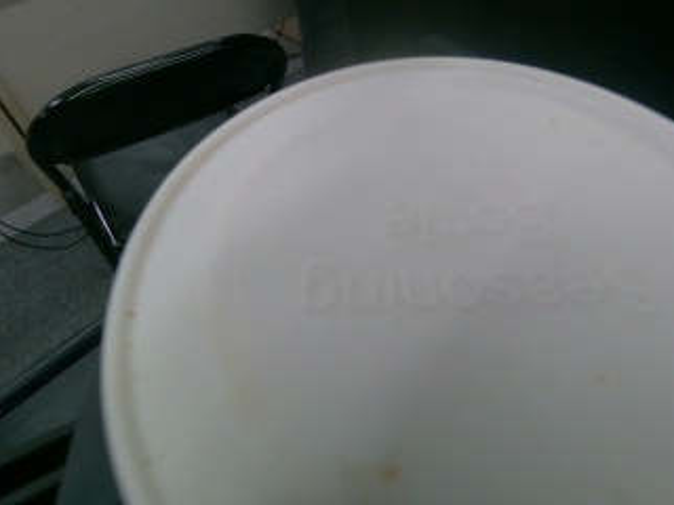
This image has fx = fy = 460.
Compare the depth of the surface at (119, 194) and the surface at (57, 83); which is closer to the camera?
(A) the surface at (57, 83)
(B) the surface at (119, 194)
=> B
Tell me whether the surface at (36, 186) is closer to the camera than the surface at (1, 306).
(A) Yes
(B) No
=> B
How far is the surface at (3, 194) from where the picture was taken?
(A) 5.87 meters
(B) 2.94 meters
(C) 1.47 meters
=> C
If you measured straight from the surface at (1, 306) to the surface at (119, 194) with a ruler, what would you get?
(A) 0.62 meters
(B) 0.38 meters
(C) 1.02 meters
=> A
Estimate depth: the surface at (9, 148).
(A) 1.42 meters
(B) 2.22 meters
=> A
